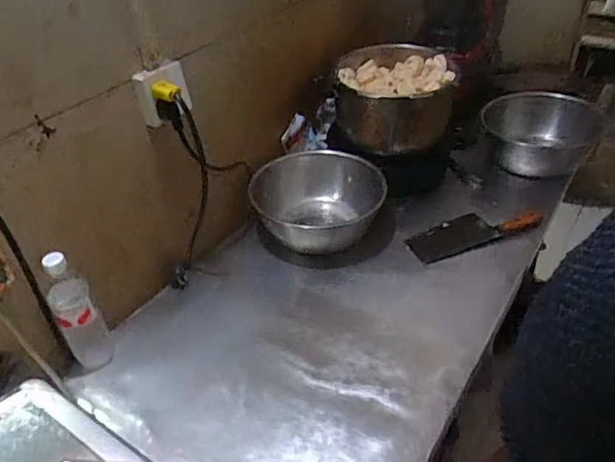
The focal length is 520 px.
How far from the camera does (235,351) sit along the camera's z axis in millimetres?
938

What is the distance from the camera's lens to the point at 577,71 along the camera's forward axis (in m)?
1.904

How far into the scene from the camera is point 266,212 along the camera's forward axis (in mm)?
1240

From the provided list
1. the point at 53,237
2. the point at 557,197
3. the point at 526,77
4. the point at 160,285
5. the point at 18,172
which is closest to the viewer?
the point at 18,172

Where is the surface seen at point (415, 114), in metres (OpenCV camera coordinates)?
(0.239, -0.257, 1.150)

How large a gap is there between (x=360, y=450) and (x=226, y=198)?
629 millimetres

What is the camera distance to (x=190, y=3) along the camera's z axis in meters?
1.031

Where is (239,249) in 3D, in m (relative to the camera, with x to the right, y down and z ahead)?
(-0.149, 0.041, 1.137)

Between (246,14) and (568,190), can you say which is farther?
(568,190)

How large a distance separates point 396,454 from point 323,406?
139mm

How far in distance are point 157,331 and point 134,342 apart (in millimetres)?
45

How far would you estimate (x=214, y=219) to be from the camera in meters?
1.184

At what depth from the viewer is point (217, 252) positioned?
1148 mm

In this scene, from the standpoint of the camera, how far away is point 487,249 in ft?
3.710

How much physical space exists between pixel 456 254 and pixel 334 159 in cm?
36.0

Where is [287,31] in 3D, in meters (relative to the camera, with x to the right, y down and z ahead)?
(-0.045, -0.447, 1.164)

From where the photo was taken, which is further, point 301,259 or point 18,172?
point 301,259

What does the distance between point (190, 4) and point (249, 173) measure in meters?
0.366

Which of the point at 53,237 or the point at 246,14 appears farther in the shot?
the point at 246,14

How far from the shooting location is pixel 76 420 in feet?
2.540

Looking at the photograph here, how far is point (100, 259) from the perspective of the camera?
96.5 cm

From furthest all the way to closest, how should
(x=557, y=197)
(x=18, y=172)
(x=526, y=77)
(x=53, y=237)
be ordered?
(x=526, y=77) > (x=557, y=197) > (x=53, y=237) > (x=18, y=172)

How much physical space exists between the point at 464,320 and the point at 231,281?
470 mm
